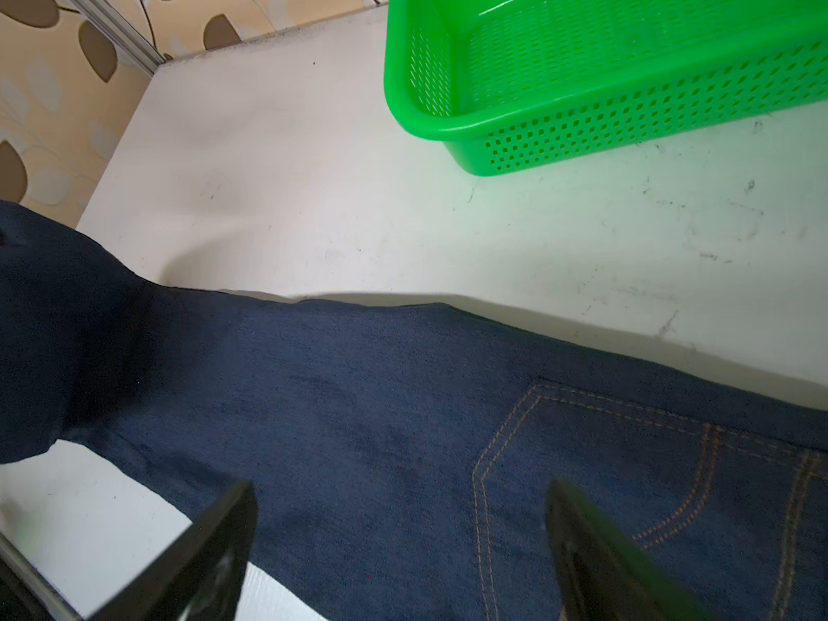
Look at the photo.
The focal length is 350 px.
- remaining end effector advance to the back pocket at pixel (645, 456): 7.1 cm
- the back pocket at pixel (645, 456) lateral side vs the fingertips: right
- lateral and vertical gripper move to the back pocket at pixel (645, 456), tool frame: 13.6 cm to the right and 6.9 cm down
